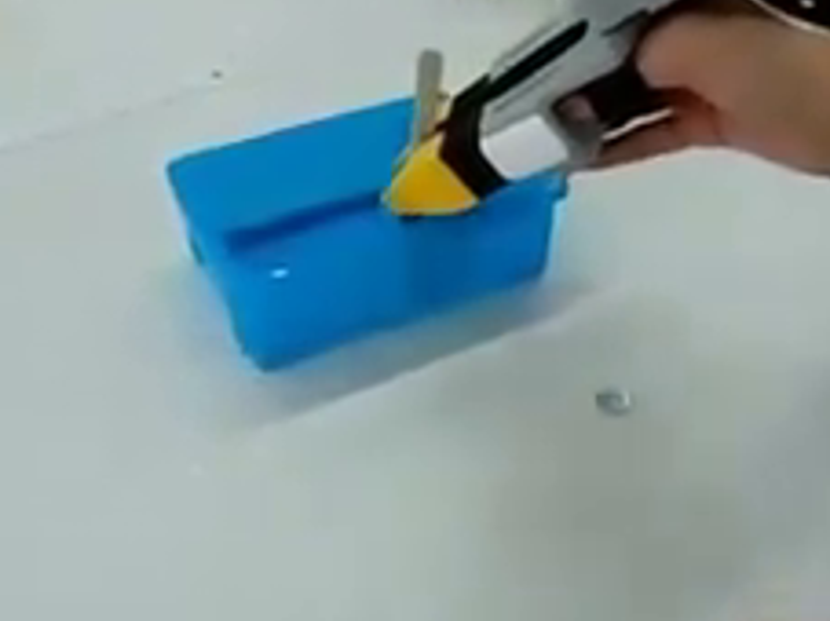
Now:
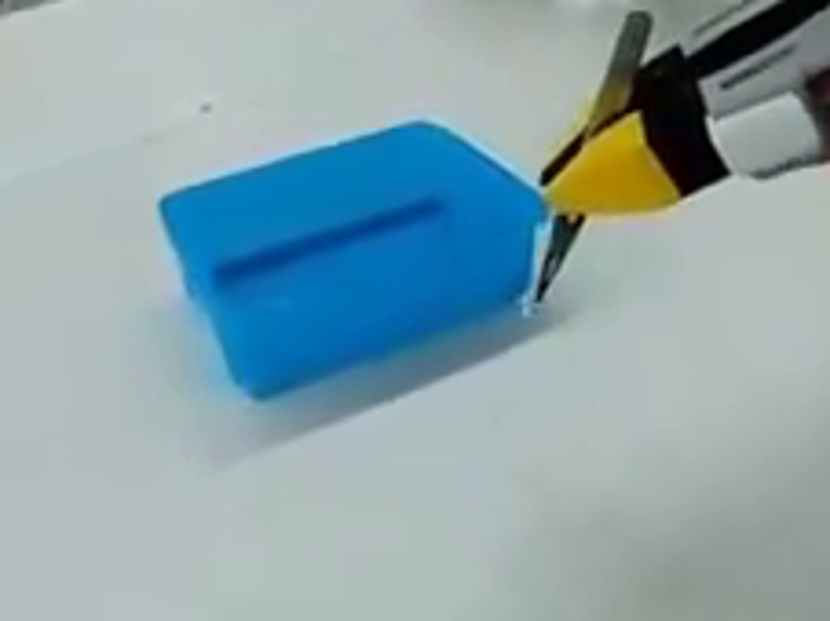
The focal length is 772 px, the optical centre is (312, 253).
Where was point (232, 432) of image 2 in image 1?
[238, 403]
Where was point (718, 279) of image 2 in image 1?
[734, 261]
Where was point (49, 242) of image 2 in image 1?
[53, 207]
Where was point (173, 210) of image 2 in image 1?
[181, 175]
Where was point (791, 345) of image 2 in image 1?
[807, 330]
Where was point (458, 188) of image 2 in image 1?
hidden
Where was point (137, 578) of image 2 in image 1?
[138, 552]
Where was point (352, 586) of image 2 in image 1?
[361, 563]
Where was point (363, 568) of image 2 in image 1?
[373, 545]
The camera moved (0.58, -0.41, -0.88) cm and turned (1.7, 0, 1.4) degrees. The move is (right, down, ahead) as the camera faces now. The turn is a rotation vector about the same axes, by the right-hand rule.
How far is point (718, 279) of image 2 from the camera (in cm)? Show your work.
Same point in image 1: (734, 261)
Lens distortion: too large to triangulate
Depth ≈ 38.2 cm
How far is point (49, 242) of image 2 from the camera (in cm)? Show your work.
Same point in image 1: (53, 207)
Lens distortion: too large to triangulate
Depth ≈ 48.9 cm
